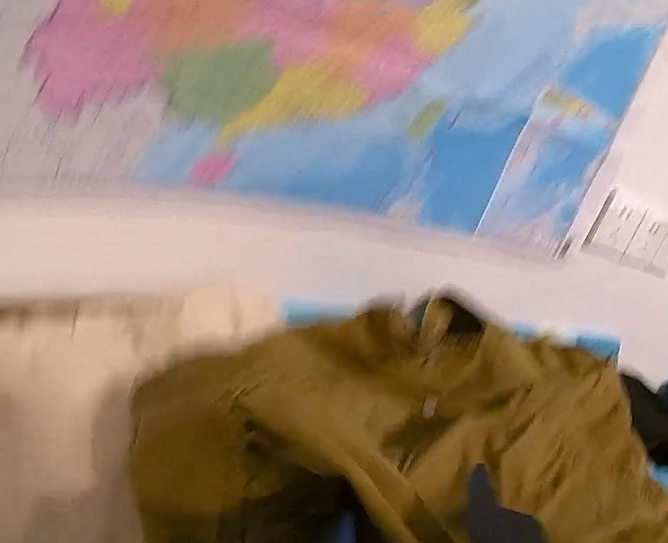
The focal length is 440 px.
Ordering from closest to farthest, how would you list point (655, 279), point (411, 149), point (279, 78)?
point (279, 78) < point (411, 149) < point (655, 279)

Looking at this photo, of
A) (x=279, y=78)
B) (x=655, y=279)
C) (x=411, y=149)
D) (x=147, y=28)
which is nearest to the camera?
(x=147, y=28)

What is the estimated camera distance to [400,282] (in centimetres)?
45.8

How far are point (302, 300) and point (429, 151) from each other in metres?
0.187

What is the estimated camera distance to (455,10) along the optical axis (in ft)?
1.005

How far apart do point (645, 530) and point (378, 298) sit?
1.189 feet

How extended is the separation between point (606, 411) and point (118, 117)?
54.5 cm

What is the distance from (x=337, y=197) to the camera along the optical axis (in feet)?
1.269

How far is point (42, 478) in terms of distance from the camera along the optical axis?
0.190m

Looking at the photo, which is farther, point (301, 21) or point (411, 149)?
point (411, 149)

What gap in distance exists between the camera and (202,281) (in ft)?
1.293

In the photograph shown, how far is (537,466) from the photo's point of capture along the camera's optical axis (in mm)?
329

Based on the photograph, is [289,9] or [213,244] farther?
[213,244]

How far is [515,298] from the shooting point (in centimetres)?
51.4

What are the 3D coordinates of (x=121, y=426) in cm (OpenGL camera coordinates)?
(-13.5, -8.6, -23.8)

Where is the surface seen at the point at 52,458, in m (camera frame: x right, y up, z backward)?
(-0.170, -0.094, -0.202)

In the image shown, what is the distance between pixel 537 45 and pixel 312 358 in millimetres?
341

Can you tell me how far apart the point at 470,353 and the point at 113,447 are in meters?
0.336

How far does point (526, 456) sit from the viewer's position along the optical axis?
0.330 metres

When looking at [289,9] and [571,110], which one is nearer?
[289,9]

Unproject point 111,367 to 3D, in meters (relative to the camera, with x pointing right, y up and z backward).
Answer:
(-0.158, -0.058, -0.276)

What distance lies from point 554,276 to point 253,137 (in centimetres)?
39.7

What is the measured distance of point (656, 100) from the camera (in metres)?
0.393
